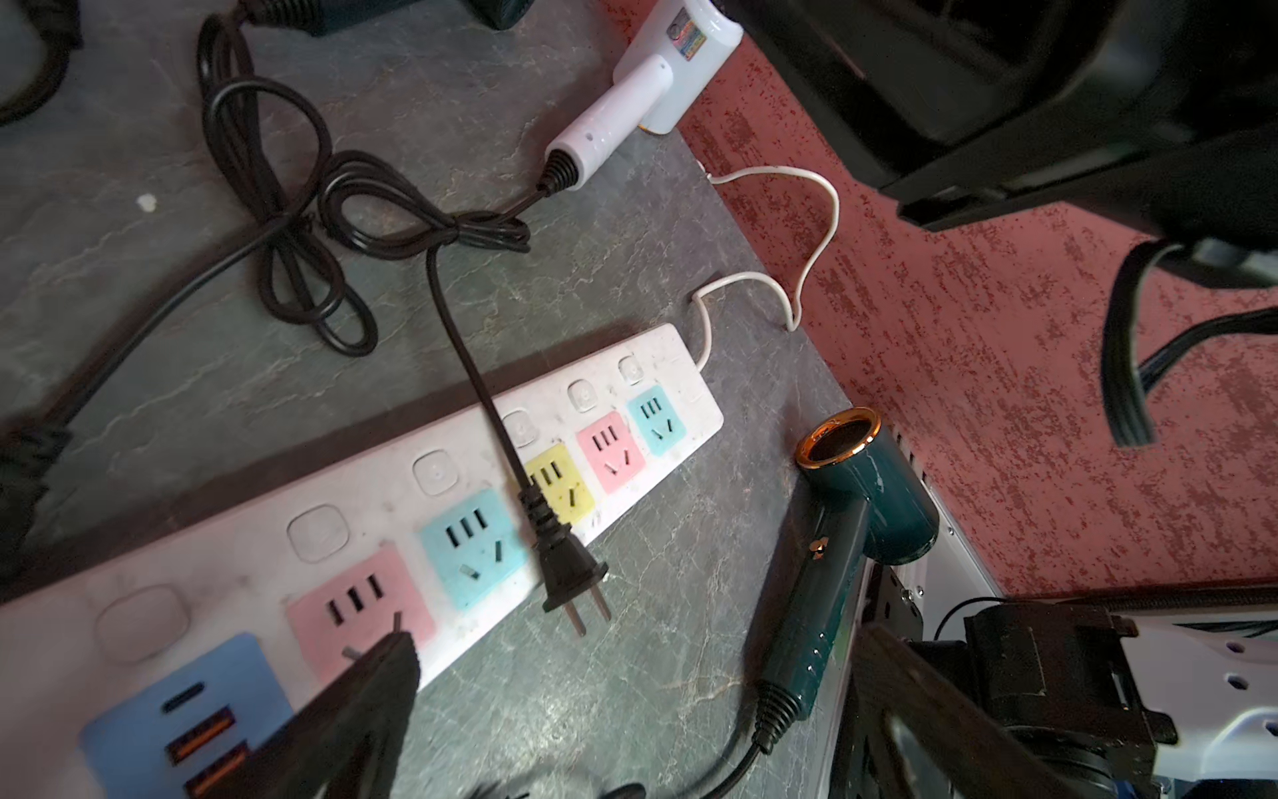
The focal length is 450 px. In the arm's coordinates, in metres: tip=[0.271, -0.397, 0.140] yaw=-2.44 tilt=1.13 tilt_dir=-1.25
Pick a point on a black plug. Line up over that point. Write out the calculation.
Black plug: pixel (574, 572)
Going straight down, the gripper lands at: (464, 663)
Offset right in the image ≈ 0.033 m
Offset up in the image ≈ 0.030 m
Image right, in the arm's axes = (cos(yaw), sin(yaw)) = (cos(-2.44), sin(-2.44)) = (-0.764, -0.645)
Image up, in the arm's axes = (-sin(yaw), cos(yaw)) = (0.645, -0.764)
Move = offset right × image right + offset up × image up = 0.033 × (-0.764, -0.645) + 0.030 × (0.645, -0.764) = (-0.006, -0.044) m
Goal = tip + move = (0.271, -0.397) + (-0.006, -0.044) = (0.265, -0.441) m
Distance to move = √((-0.006)² + (-0.044)²) = 0.044 m
Lined up to begin with (within 0.02 m)? 0.044 ≥ 0.02, so no
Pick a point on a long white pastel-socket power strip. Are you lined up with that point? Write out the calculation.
Long white pastel-socket power strip: pixel (401, 531)
Going straight down, the gripper lands at: (464, 663)
Offset right in the image ≈ -0.032 m
Offset up in the image ≈ 0.038 m
Image right, in the arm's axes = (cos(yaw), sin(yaw)) = (cos(-2.44), sin(-2.44)) = (-0.764, -0.645)
Image up, in the arm's axes = (-sin(yaw), cos(yaw)) = (0.645, -0.764)
Move = offset right × image right + offset up × image up = -0.032 × (-0.764, -0.645) + 0.038 × (0.645, -0.764) = (0.049, -0.008) m
Goal = tip + move = (0.271, -0.397) + (0.049, -0.008) = (0.320, -0.405) m
Distance to move = √(0.049² + (-0.008)²) = 0.050 m
Lined up (within 0.02 m)? 0.050 ≥ 0.02, so no
